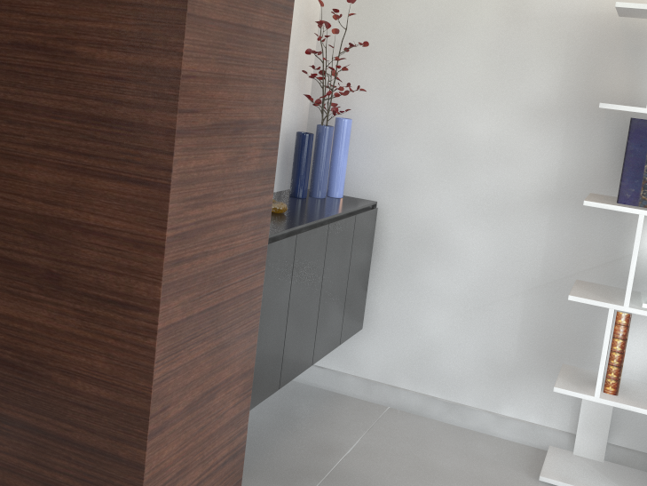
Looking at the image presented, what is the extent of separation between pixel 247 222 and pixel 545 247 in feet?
4.90

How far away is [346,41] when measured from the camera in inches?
135

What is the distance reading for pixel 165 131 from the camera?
1.84 meters

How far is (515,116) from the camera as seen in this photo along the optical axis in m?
3.19

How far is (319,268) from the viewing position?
2941 millimetres

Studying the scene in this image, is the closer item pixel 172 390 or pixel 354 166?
pixel 172 390

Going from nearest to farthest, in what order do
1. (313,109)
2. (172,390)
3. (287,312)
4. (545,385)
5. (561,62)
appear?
(172,390), (287,312), (561,62), (545,385), (313,109)

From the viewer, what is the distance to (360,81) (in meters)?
3.43

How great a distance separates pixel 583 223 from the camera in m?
3.15

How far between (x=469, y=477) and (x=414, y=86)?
1.59 m

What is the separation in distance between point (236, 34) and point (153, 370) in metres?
0.87

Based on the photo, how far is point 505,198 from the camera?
326 centimetres

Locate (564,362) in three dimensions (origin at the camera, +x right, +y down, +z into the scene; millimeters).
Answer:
(999, 490, 3265)

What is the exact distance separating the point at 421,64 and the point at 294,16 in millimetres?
578

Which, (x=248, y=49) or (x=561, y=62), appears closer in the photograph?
(x=248, y=49)

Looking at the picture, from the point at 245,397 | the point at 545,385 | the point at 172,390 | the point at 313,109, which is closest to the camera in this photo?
the point at 172,390

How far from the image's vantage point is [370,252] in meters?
3.48

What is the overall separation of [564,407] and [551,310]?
1.34 feet

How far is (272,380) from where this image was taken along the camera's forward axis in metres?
2.74

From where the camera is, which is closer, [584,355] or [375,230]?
[584,355]

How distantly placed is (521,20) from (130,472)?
7.35ft

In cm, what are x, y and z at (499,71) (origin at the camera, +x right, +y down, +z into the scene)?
(73, -71, 318)

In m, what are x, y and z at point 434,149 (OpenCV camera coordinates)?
(0.48, -0.40, 3.34)
